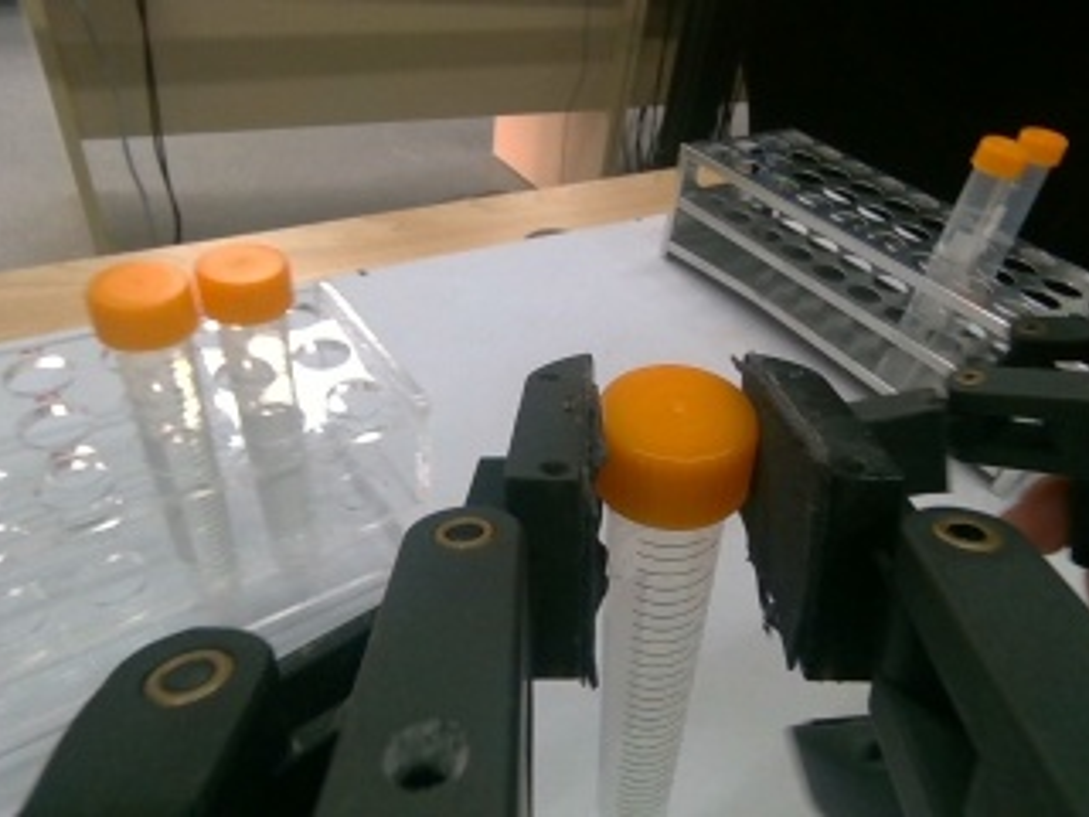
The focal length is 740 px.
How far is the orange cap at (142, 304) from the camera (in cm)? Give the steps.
Real size ≈ 1.9 cm
Endpoints: (142, 263), (142, 348)
Apparent size = 348 − 263 = 85 px
Distance = focal length × real size / apparent size = 740 × 1.9 / 85 = 16.5 cm
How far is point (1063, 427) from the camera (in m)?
0.141
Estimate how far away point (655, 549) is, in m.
0.099
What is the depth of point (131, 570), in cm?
19.8
